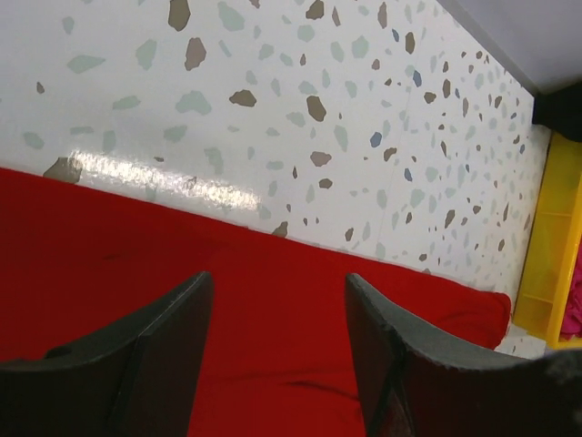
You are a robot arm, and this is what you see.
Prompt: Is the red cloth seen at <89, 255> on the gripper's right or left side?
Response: left

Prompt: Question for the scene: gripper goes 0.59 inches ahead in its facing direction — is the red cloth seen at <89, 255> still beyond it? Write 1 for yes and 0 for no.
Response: 1

